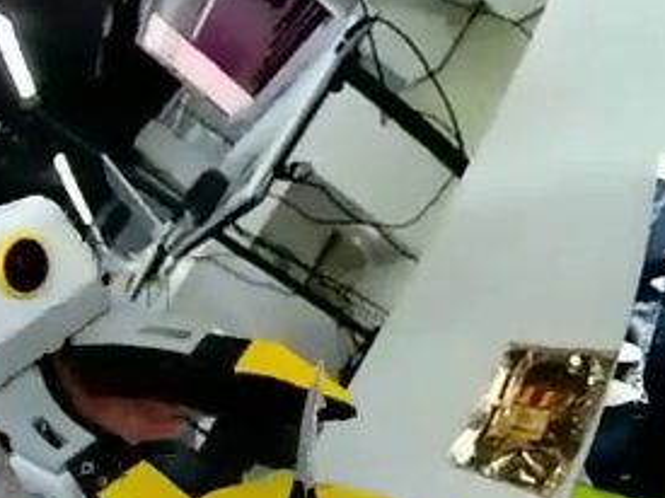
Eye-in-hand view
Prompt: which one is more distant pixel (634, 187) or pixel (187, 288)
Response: That's pixel (187, 288).

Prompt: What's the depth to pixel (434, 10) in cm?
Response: I'd say 304 cm.

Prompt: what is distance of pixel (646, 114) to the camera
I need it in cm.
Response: Around 24 cm.

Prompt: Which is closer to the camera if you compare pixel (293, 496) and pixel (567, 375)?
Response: It's pixel (293, 496).

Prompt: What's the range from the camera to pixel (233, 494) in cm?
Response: Roughly 9 cm from the viewpoint.

